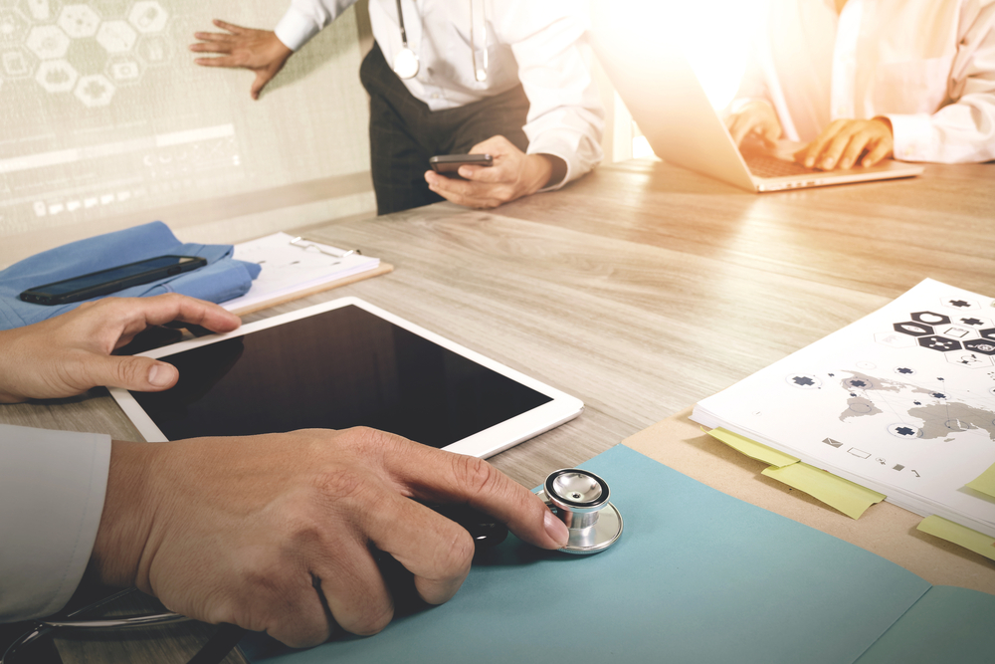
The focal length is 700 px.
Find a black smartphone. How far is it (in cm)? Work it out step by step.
Location: (110, 280)
Endpoints: (23, 300), (206, 260)
Apparent size = sqrt((206 - 23)**2 + (300 - 260)**2) = 187 px
True size ~ 15.0 cm
Distance from the camera = focal length * true size / apparent size = 700 * 15.0 / 187 = 56.1 cm
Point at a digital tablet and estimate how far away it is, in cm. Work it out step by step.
Location: (345, 385)
Endpoints: (114, 389), (580, 401)
Apparent size = sqrt((580 - 114)**2 + (401 - 389)**2) = 466 px
True size ~ 28.4 cm
Distance from the camera = focal length * true size / apparent size = 700 * 28.4 / 466 = 42.7 cm
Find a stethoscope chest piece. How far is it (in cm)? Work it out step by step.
Location: (582, 510)
Endpoints: (558, 470), (606, 548)
Apparent size = sqrt((606 - 558)**2 + (548 - 470)**2) = 92 px
True size ~ 4.0 cm
Distance from the camera = focal length * true size / apparent size = 700 * 4.0 / 92 = 30.4 cm
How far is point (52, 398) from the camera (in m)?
0.438
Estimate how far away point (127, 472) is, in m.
0.316
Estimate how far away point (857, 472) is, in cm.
32.5
